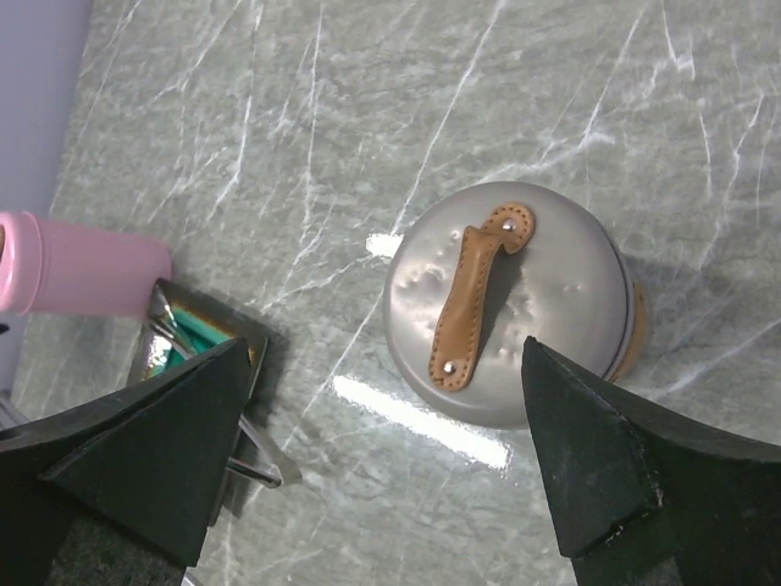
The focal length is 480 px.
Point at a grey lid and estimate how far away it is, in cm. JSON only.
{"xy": [559, 292], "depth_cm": 18.8}
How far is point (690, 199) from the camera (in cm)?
30.6
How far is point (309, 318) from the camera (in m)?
0.469
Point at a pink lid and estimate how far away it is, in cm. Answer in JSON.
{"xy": [22, 253], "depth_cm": 46.9}
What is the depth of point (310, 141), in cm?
49.1
